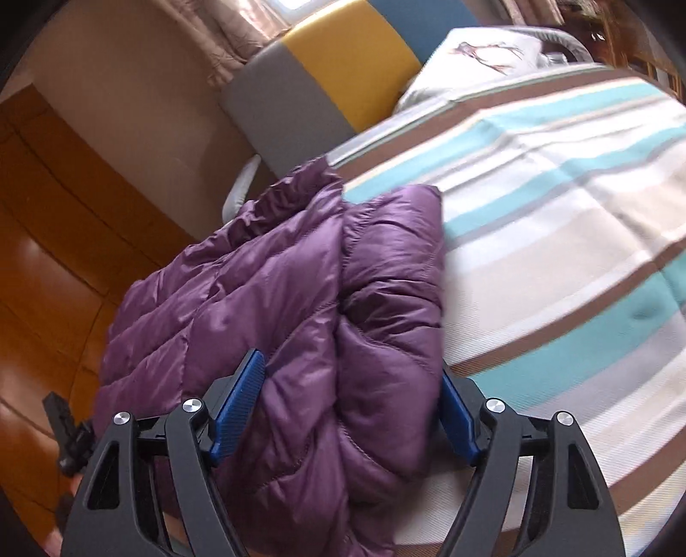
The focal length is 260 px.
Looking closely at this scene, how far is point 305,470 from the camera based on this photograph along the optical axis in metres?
0.09

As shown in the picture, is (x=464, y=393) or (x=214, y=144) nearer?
(x=464, y=393)

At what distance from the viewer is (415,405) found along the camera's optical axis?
0.296 feet

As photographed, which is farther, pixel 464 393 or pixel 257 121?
pixel 257 121

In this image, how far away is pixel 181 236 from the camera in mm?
1574

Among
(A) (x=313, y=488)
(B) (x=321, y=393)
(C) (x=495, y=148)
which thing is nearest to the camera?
(A) (x=313, y=488)

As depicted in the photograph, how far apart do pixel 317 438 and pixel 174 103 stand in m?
1.60

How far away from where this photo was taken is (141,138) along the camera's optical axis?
1049 mm

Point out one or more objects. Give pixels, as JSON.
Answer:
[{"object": "white pillow", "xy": [472, 60]}]

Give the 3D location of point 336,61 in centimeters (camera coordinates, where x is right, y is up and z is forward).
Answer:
(-1.9, 82.2, 70.9)

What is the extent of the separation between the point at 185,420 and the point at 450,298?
145mm

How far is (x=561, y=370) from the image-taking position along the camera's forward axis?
88 millimetres

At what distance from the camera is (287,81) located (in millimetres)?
764

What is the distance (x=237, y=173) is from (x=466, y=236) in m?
1.48

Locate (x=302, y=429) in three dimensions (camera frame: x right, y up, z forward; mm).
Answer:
(-16, -58, 96)

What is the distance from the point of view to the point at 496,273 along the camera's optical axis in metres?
0.14

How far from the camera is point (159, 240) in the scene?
1400mm

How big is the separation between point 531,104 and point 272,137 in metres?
0.95
